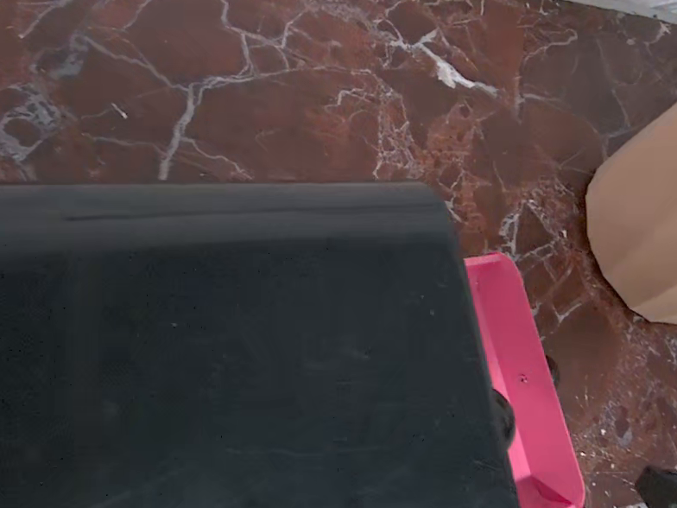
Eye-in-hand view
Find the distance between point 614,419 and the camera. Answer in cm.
48.3 centimetres
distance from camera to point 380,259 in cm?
20.5 centimetres
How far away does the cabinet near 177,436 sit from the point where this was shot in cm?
15.9 centimetres
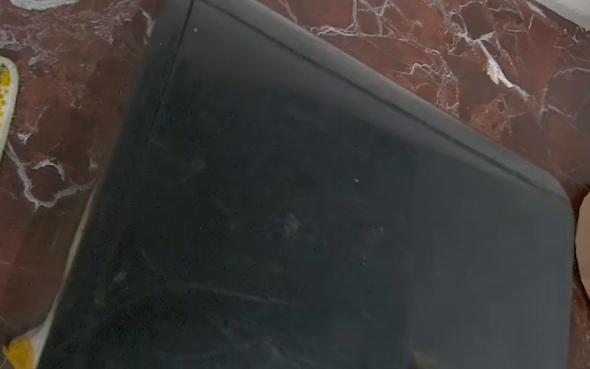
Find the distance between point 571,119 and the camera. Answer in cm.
59.9 centimetres
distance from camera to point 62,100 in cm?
26.7 centimetres
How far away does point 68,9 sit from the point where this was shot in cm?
27.1 centimetres
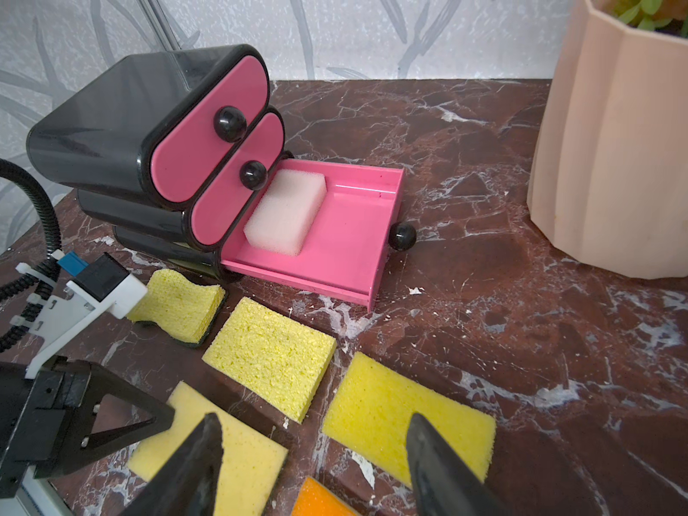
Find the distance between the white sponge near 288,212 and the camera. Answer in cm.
35.6 centimetres
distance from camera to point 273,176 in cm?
39.2 centimetres
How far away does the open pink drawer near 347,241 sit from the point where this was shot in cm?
35.7 centimetres
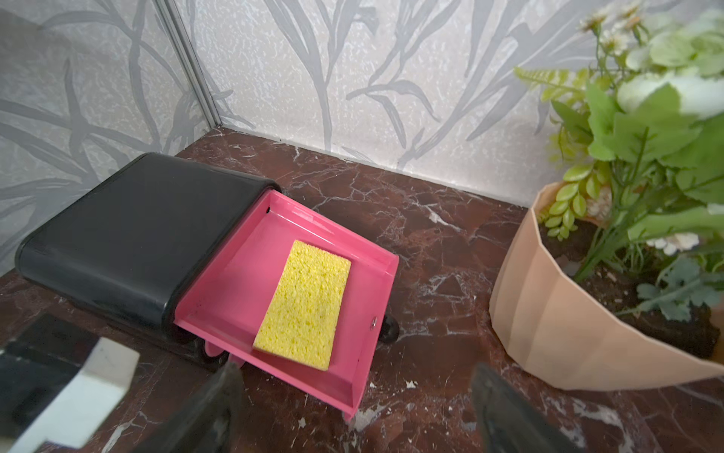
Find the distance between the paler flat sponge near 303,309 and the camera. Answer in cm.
27.6 centimetres
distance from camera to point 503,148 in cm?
51.3 centimetres
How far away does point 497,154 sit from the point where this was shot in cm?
52.8 centimetres
